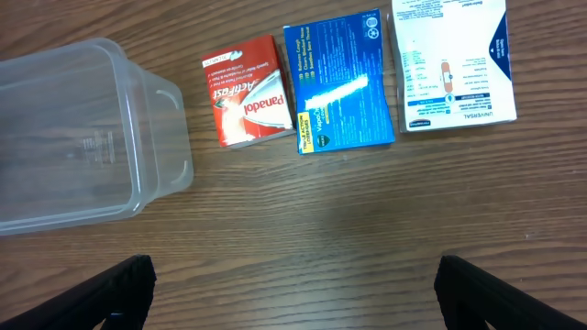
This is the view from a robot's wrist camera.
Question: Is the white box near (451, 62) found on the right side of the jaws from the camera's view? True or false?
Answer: True.

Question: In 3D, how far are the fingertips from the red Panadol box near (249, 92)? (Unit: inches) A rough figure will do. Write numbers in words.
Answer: Eight inches.

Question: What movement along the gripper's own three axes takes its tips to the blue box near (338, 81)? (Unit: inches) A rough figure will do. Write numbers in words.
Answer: Right: two inches, up: one inch and forward: seven inches.

